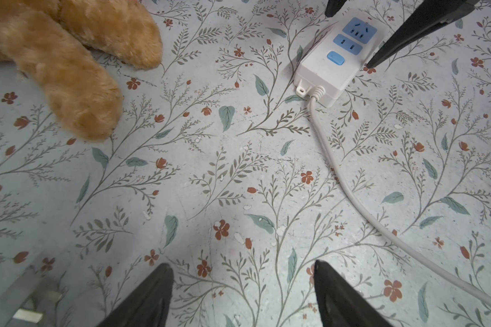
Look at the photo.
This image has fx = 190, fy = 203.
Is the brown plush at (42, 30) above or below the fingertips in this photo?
Above.
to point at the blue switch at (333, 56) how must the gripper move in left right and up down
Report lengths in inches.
Right: 4.0 inches; up: 3.8 inches.
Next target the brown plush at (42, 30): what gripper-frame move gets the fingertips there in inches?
Left: 7.6 inches; up: 4.5 inches; forward: 5.8 inches.
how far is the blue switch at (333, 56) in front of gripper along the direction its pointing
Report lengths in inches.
7.6 inches.
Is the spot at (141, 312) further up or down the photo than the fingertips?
Down.
